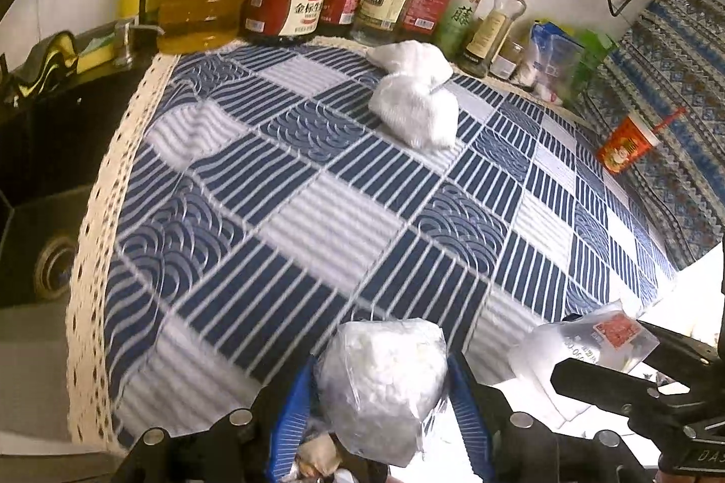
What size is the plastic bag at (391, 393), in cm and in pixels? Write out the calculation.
Physical size ≈ 4.3 cm
Opposite edges: (318, 397), (444, 391)
Apparent size = sqrt((444 - 318)^2 + (397 - 391)^2) = 126 px
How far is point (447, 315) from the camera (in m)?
0.197
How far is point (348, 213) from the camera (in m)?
0.207
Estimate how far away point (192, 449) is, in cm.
6.1
